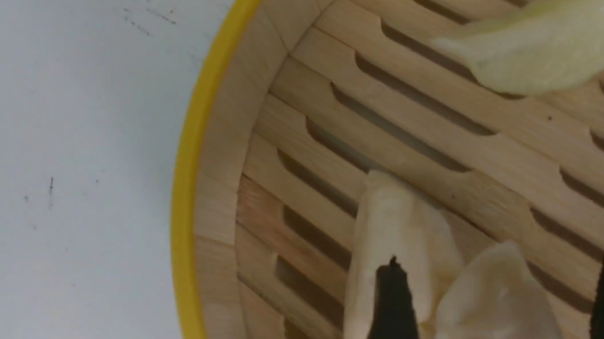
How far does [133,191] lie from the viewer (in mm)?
185

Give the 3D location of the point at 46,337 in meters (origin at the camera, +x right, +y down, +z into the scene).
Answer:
(-0.092, 0.060, 0.184)

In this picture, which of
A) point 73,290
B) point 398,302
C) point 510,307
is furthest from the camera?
point 73,290

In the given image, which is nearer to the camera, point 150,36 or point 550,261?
point 550,261

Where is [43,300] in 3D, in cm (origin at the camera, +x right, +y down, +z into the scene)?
(-9.4, 4.8, 18.7)

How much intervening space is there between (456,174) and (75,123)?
0.141 meters

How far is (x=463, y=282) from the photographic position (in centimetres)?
14.9

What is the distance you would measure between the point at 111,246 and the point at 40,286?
0.032 m

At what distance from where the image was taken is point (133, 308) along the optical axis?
177 millimetres

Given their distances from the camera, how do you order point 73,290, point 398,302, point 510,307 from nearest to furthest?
point 398,302, point 510,307, point 73,290

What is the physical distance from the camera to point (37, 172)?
0.198 meters

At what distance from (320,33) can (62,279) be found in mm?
128

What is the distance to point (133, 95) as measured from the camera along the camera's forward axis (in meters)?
0.194

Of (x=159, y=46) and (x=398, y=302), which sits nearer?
(x=398, y=302)

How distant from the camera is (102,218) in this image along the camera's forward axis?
0.186 m

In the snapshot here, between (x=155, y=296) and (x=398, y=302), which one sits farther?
(x=155, y=296)

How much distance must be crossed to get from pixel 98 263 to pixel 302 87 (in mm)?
96

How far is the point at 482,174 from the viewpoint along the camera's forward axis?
0.521 ft

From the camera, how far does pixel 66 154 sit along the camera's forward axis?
19.6 cm

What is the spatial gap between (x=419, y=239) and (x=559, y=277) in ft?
0.132

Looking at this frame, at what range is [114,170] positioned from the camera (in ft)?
0.620

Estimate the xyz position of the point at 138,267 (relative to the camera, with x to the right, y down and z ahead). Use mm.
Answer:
(-57, 34, 179)

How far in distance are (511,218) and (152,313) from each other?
12.0cm
